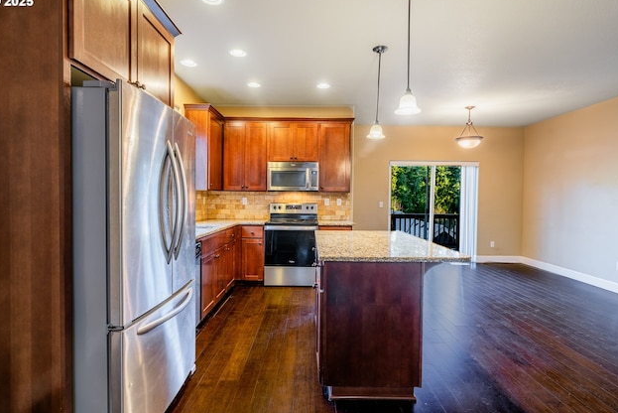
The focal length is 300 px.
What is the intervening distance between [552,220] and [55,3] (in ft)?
22.0

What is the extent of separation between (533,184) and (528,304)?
3090mm

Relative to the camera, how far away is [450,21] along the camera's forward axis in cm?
241

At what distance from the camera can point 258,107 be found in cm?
477

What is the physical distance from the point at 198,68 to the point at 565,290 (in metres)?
5.56

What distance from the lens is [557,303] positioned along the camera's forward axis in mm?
3603

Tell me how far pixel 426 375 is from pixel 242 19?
10.1 feet

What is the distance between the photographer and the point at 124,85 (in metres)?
1.28

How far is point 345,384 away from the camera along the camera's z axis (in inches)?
71.4

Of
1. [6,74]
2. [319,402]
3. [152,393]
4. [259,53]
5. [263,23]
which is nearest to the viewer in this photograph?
[6,74]

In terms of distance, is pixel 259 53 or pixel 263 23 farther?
pixel 259 53

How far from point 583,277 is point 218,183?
18.7 ft

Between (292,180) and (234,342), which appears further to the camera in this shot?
(292,180)

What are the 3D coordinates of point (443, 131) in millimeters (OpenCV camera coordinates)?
(2660, -1483, 5873)

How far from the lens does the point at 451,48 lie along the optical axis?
2849mm

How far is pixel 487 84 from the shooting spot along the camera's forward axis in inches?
147

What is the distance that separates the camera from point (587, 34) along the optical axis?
101 inches

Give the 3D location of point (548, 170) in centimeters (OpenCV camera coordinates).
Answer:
(424, -65, 530)

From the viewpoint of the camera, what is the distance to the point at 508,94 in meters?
4.07

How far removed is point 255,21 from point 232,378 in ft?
9.00

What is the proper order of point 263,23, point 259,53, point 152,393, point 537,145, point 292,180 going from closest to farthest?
1. point 152,393
2. point 263,23
3. point 259,53
4. point 292,180
5. point 537,145

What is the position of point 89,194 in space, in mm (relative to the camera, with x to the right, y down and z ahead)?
(-948, -54, 1266)
